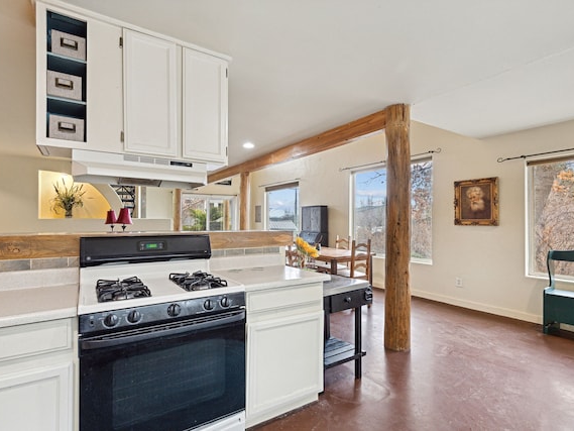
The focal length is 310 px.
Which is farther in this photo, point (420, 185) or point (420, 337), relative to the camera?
point (420, 185)

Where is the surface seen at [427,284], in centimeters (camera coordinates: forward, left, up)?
(500, -220, -108)

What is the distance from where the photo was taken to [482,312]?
4.34 meters

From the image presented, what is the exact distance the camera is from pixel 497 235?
4.26 m

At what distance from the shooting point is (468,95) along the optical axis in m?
2.97

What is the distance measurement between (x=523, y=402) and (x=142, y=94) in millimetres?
3241

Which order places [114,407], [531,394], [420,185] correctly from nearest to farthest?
[114,407], [531,394], [420,185]

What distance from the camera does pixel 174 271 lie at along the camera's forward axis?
6.64 ft

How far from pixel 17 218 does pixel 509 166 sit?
7884 millimetres

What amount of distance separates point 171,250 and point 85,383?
862mm

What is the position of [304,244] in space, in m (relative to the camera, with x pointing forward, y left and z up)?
(2.56, -0.14, -0.24)

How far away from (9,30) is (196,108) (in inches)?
46.8

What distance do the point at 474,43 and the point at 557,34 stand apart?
1.51 ft

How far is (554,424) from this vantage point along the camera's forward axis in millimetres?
1983

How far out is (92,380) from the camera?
4.27ft

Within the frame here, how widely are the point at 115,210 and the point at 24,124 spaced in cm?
251

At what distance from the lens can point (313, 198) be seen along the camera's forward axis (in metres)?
7.05

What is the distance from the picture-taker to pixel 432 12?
1.76m

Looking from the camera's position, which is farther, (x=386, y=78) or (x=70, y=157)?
(x=386, y=78)

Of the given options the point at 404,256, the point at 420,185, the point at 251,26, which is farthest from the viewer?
the point at 420,185

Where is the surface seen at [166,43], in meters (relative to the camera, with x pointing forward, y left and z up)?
(1.95, 0.76, 1.08)

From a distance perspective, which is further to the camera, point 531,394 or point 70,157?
point 531,394

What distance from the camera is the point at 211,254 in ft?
7.33
